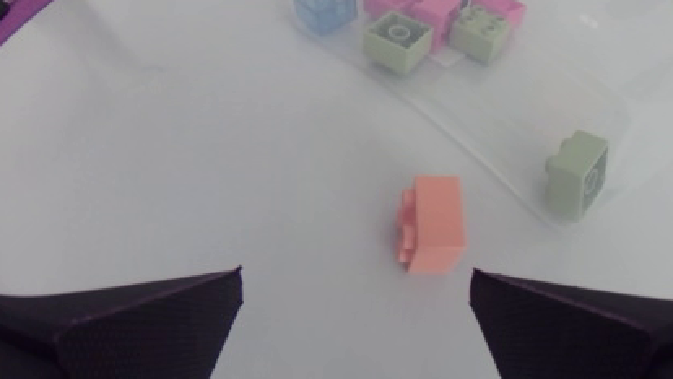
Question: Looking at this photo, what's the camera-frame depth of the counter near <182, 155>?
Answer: Maybe 7.7 inches.

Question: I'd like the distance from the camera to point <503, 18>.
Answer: The camera is 8.4 inches from point <503, 18>.

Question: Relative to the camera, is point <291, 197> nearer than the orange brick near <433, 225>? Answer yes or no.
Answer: No

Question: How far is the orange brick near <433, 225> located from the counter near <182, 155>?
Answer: Roughly 5.6 inches in a straight line.

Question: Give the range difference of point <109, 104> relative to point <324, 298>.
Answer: It's 2.7 inches farther away.

